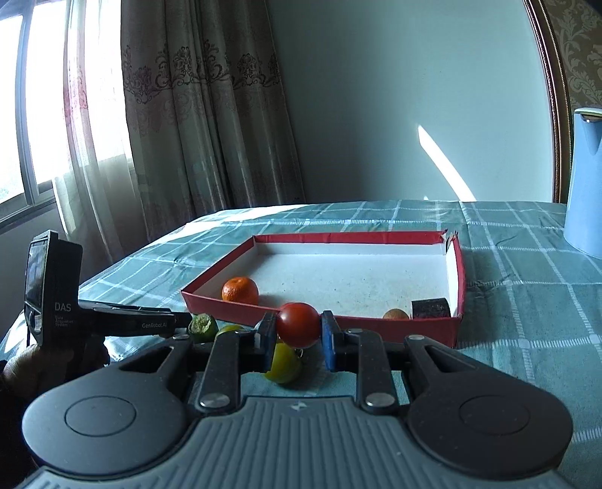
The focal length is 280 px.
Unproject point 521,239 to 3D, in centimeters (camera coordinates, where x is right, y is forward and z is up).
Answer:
(36.8, 35.7, 1.9)

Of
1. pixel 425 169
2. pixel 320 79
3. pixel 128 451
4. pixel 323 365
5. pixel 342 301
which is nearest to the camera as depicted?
pixel 128 451

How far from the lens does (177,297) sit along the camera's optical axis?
15.40 inches

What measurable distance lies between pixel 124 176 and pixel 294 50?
1020mm

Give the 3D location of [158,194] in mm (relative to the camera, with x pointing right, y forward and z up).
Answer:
(-558, 1016, 223)

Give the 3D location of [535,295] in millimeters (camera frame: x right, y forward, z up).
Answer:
(268, 230, -51)

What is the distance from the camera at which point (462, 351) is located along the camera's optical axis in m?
0.204

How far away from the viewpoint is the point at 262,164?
52.94 inches

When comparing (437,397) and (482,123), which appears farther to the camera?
(482,123)

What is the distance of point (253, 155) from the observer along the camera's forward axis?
129.7cm

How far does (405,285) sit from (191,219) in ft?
3.124

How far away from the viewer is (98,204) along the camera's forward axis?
0.805m

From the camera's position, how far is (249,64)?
1.146 meters

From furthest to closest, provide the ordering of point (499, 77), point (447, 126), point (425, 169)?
1. point (425, 169)
2. point (447, 126)
3. point (499, 77)

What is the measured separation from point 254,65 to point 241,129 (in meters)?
0.344

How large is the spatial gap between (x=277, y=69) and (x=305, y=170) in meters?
0.582

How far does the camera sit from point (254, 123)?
126.2cm

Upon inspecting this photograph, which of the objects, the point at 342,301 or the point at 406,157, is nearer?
the point at 342,301

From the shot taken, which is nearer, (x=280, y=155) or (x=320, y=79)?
(x=320, y=79)

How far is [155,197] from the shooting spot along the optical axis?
1006 mm

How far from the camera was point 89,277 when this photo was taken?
830mm

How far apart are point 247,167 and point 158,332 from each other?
1049mm

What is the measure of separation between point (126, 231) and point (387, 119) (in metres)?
1.144
